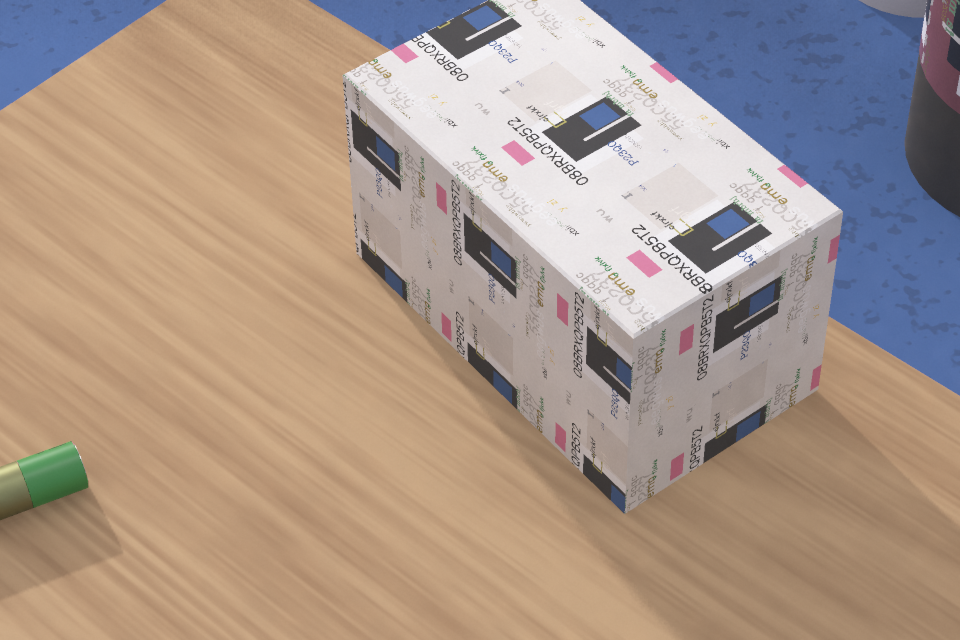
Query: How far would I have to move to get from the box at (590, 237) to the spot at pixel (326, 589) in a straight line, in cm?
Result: Estimated: 12.2 cm.
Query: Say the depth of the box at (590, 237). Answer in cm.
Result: It's about 63.4 cm away.
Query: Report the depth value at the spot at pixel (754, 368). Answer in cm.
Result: Roughly 66.3 cm from the viewpoint.
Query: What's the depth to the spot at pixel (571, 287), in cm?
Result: Depth: 62.6 cm.
